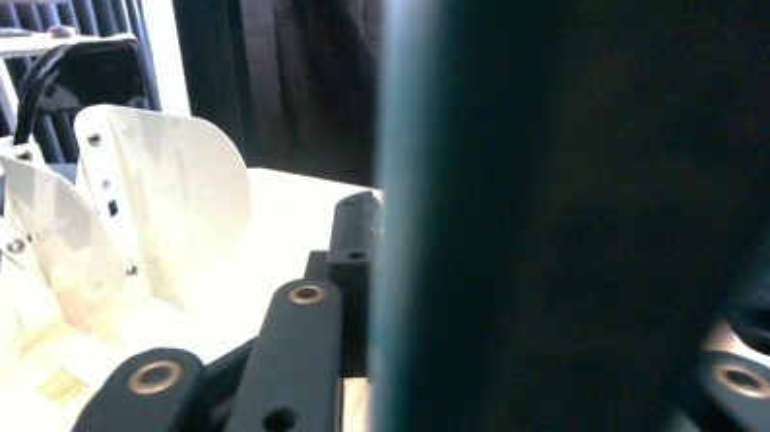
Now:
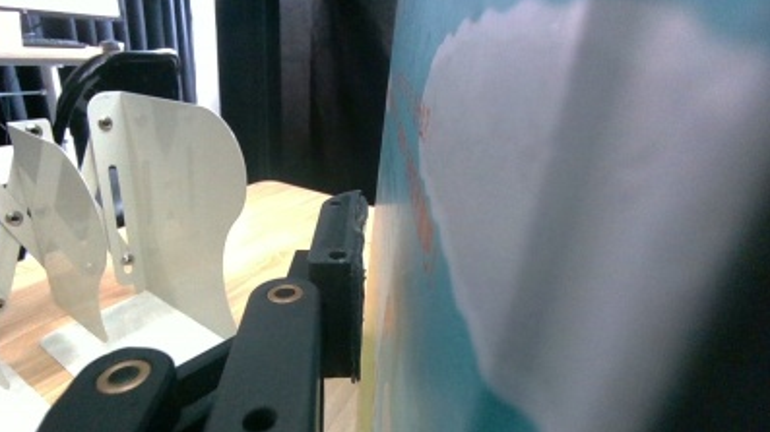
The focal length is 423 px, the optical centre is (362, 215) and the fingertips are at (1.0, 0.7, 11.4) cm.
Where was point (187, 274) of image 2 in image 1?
[192, 277]
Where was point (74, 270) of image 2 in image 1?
[82, 288]
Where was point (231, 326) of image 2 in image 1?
[244, 326]
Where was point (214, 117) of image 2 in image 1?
[206, 126]
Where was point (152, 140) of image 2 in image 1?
[142, 150]
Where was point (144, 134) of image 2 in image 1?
[134, 145]
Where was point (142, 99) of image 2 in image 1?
[128, 112]
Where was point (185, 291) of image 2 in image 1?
[191, 294]
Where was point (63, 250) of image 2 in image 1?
[67, 270]
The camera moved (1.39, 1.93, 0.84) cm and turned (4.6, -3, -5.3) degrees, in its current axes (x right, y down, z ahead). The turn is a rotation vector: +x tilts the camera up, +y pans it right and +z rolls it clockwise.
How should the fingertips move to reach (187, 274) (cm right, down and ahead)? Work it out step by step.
In image 1: (192, 277)
Lens distortion: small
With the camera's turn undone = (192, 277) rotated by (-4.6, 3, 5.3) degrees = (209, 296)
Disparity in x = 209 - 187 = 22 px
Pixels from centre = 209 - 362 = -153 px
Depth = (focal length · move right - pixels from centre · move ahead) / disparity = (423 · 1.39 - (-153) · 0.84) / 22 = (587.97 - (-128.52)) / 22 = 716.49 / 22 = 32.6 cm
Right of the camera = (x - centre x) · depth / focal length = (187 - 362) · 32.6 / 423 = -13.5 cm
Down from the camera = (y - centre y) · depth / focal length = (274 - 215) · 32.6 / 423 = 4.5 cm
From the fingertips = (right, down, depth) - fingertips = (-13.5, 4.5, 32.6) - (1.0, 0.7, 11.4) = (-14.5, 3.8, 21.2) cm
Between the fingers? no
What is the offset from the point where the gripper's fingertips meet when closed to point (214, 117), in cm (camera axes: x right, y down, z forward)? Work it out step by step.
In image 1: (206, 126)
Lens distortion: small
With the camera's turn undone = (206, 126) rotated by (-4.6, 3, 5.3) degrees = (240, 150)
Disparity in y = 150 - 117 = 33 px
Pixels from centre = 150 - 215 = -65 px
Depth = (focal length · move down - pixels from centre · move ahead) / disparity = (423 · 1.93 - (-65) · 0.84) / 33 = (816.39 - (-54.6)) / 33 = 870.99 / 33 = 26.4 cm
Right of the camera = (x - centre x) · depth / focal length = (214 - 362) · 26.4 / 423 = -9.2 cm
Down from the camera = (y - centre y) · depth / focal length = (117 - 215) · 26.4 / 423 = -6.1 cm
From the fingertips = (right, down, depth) - fingertips = (-9.2, -6.1, 26.4) - (1.0, 0.7, 11.4) = (-10.2, -6.8, 15.0) cm
Between the fingers? no
